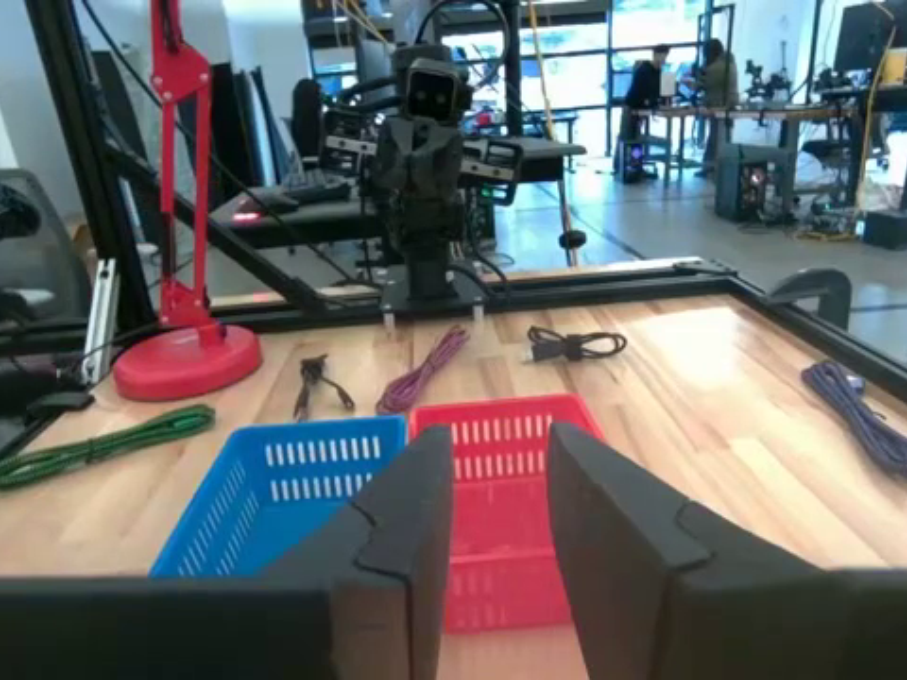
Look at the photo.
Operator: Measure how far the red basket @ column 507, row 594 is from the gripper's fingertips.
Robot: 0.206 m
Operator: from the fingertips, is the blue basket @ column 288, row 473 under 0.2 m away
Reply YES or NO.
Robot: NO
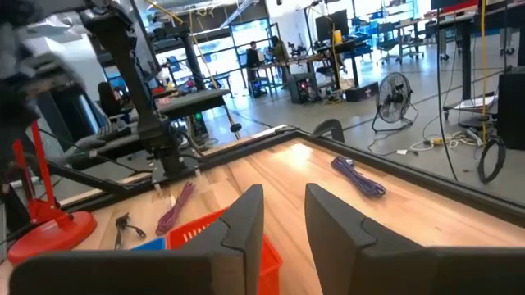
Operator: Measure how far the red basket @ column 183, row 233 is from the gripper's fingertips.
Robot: 0.303 m
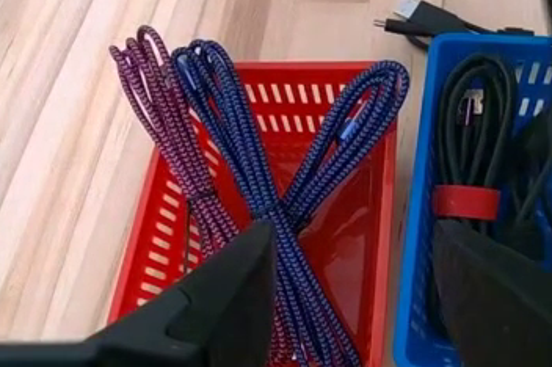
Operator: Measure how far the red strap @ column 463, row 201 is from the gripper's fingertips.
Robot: 0.116 m
